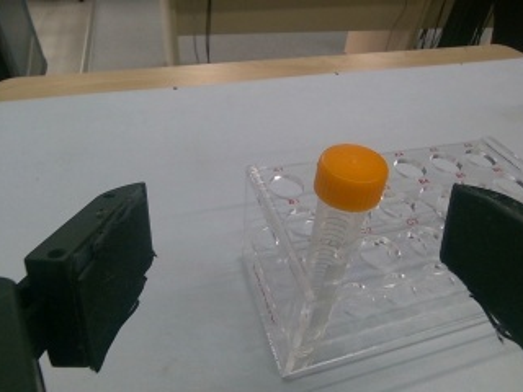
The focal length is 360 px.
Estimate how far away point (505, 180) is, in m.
0.19
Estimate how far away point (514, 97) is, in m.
0.43
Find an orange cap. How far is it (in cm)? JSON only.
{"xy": [352, 167], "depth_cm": 10.5}
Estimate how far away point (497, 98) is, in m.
0.42
